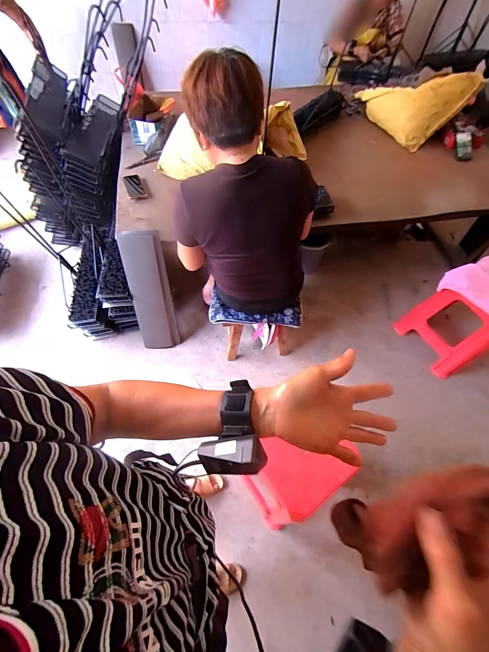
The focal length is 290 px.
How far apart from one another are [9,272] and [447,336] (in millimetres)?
2432

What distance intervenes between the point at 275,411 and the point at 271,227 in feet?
2.209

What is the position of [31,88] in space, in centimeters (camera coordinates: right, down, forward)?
(-105.1, -117.2, 143.0)

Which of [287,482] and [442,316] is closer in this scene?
[287,482]

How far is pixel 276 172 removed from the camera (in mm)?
800

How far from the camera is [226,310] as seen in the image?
1.205m

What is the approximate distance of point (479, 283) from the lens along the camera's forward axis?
123.2cm

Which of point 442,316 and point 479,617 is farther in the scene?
point 442,316

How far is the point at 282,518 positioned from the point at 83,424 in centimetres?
101.1

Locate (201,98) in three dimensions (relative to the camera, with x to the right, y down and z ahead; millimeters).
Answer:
(-99, -528, 672)

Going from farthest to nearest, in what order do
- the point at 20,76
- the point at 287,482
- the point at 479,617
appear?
the point at 20,76, the point at 287,482, the point at 479,617

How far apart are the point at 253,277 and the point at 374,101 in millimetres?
1501

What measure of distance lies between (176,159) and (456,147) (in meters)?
1.489

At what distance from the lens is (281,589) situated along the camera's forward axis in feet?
3.322

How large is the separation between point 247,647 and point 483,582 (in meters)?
1.108

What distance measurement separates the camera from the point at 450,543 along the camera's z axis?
0.673 ft

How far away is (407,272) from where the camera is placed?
183.0 cm

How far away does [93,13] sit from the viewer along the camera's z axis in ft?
3.623

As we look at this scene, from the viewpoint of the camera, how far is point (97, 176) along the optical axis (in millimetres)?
1370

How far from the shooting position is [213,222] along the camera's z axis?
845mm

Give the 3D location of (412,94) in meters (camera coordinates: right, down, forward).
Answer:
(0.882, -1.217, 1.524)

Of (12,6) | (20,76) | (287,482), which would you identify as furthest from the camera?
(20,76)

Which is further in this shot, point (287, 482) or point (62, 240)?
point (62, 240)
